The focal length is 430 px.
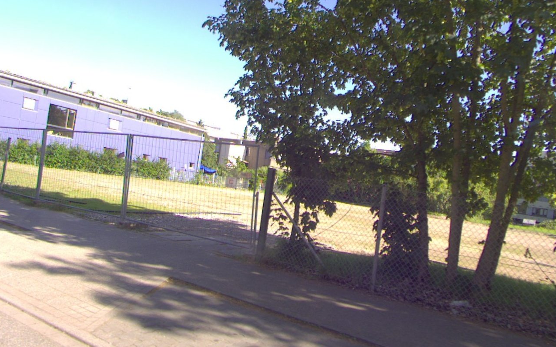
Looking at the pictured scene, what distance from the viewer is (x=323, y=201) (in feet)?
26.9

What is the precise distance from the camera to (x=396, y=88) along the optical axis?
242 inches

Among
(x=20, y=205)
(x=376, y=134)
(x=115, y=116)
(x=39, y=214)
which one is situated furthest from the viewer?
(x=115, y=116)

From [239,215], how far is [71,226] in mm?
7396

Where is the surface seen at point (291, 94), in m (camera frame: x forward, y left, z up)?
(8.53, -0.28, 1.50)

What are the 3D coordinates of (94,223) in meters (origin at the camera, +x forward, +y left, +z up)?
(9.88, 4.20, -1.10)

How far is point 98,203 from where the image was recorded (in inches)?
548

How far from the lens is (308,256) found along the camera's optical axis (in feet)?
25.0

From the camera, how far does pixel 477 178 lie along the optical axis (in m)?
8.81

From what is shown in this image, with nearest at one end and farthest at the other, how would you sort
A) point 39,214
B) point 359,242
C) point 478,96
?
point 478,96
point 39,214
point 359,242

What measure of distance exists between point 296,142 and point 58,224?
525 centimetres

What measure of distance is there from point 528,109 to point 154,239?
740 cm

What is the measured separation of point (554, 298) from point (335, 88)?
545cm

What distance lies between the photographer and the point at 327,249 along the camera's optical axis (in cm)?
1064

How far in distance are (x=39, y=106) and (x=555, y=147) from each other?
1664 inches

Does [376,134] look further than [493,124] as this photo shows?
No

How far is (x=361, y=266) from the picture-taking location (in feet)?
24.8

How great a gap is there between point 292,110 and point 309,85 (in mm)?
1316

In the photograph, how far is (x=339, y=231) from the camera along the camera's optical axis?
16.2m

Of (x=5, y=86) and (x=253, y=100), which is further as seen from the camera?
(x=5, y=86)

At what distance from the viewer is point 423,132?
23.8 ft

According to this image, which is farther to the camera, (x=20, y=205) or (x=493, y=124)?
(x=20, y=205)

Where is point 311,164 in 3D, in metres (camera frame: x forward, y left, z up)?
(7.40, -0.59, 0.14)
